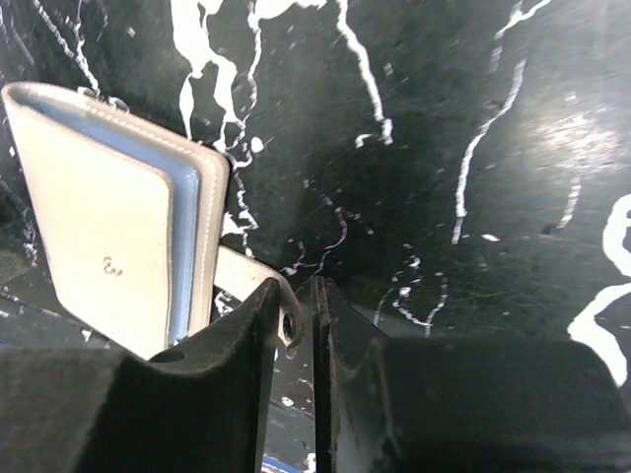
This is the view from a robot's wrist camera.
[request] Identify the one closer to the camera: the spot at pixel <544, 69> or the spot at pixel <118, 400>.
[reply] Comparing the spot at pixel <544, 69> and the spot at pixel <118, 400>, the smaller distance from the camera belongs to the spot at pixel <118, 400>.
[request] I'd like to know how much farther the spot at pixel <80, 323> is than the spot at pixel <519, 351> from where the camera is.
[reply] From the viewpoint, the spot at pixel <80, 323> is farther than the spot at pixel <519, 351> by approximately 8.1 in.
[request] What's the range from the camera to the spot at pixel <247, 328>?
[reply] Seen from the camera, the spot at pixel <247, 328> lies at a depth of 3.8 in.
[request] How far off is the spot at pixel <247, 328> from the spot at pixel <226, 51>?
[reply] The real-world distance between the spot at pixel <226, 51> and the spot at pixel <247, 328> is approximately 3.1 in.
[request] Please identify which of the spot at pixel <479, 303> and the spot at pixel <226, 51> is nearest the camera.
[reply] Looking at the spot at pixel <479, 303> and the spot at pixel <226, 51>, the camera sits closer to the spot at pixel <226, 51>.
